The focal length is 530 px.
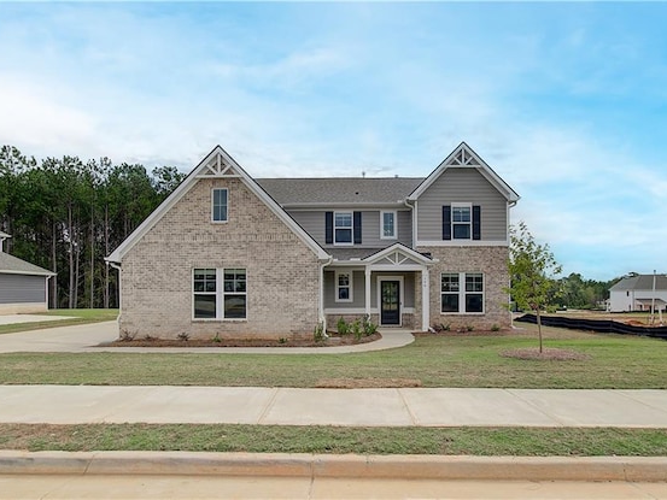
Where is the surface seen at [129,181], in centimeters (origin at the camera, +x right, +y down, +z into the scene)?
(-2325, -784, 6075)

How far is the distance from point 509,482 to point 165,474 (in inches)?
141

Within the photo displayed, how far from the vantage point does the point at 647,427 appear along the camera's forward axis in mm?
6909

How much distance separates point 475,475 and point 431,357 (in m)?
8.10

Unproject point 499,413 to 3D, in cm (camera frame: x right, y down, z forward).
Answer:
(237, 234, 758)

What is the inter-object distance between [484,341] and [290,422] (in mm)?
12608

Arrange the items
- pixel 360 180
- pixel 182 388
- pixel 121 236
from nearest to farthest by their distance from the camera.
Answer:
pixel 182 388, pixel 360 180, pixel 121 236

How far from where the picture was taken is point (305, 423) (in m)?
7.04

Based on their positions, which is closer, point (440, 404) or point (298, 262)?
point (440, 404)

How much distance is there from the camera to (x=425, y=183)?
899 inches

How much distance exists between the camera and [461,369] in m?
11.4

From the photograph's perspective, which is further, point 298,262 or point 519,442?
point 298,262

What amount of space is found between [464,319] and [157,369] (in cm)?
1483

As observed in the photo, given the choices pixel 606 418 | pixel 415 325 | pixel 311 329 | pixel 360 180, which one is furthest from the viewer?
pixel 360 180

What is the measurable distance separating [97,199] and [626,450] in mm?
60465

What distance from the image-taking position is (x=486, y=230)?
23.1 m

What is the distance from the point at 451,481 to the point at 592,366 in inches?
304

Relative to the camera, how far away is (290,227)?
18471mm

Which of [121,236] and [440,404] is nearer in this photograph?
[440,404]

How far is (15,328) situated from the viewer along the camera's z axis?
26.3 m

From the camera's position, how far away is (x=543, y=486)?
17.6 feet

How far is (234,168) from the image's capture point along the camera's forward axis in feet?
60.6

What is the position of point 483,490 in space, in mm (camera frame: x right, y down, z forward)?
(1480, 2387, 5264)
